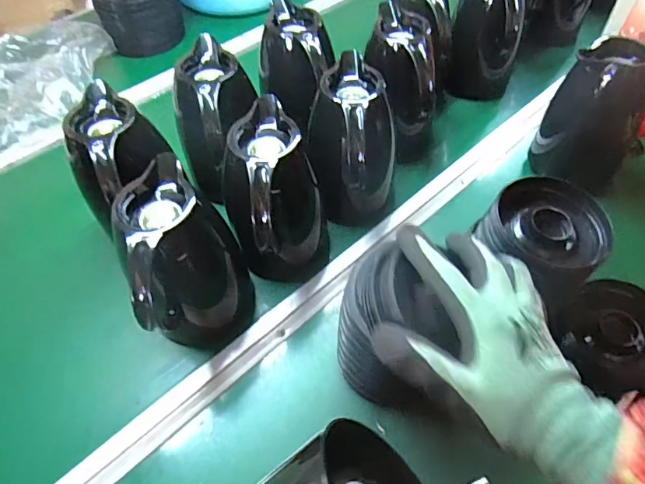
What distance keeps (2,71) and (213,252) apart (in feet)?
2.294

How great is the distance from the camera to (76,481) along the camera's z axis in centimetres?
49.6

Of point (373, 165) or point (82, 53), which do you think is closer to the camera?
point (373, 165)

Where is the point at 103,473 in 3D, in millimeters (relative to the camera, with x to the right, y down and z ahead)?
(-229, 243, 499)

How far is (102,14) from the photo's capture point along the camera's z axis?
0.920 metres

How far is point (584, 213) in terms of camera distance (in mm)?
500

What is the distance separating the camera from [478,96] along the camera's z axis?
84.3 cm

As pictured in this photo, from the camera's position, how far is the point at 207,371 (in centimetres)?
55.8

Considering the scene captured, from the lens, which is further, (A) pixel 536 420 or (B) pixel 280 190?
(B) pixel 280 190

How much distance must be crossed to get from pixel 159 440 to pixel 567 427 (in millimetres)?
428

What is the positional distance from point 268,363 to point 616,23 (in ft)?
2.655

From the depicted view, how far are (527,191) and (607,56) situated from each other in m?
0.241

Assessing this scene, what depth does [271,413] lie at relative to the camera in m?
0.528

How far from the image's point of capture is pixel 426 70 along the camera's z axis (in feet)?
1.989

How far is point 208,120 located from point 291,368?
31.2cm

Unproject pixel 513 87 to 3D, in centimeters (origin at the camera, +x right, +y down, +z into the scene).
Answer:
(38.2, -30.9, 91.2)

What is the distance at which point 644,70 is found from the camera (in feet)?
1.848

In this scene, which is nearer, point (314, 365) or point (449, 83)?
point (314, 365)

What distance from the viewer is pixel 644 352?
0.511 m

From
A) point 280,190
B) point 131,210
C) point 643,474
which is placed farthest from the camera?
point 280,190

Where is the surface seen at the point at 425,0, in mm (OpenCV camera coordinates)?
(155, -361, 688)

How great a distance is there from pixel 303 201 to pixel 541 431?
0.379 m

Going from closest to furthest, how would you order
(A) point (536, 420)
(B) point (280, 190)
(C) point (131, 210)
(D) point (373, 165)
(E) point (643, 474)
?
(E) point (643, 474)
(A) point (536, 420)
(C) point (131, 210)
(B) point (280, 190)
(D) point (373, 165)
